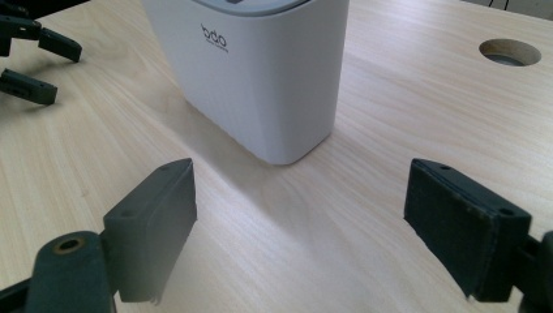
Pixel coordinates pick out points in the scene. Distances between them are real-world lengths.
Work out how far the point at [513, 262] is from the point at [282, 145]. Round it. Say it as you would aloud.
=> thirteen centimetres
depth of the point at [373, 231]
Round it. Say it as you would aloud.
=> seventeen centimetres
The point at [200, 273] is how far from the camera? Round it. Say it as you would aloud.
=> sixteen centimetres
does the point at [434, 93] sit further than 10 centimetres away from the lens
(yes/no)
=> yes
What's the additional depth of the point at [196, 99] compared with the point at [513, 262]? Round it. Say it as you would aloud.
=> seventeen centimetres
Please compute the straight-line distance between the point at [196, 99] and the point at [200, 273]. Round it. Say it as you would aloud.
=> fourteen centimetres
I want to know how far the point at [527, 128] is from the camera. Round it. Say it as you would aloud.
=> twenty-one centimetres
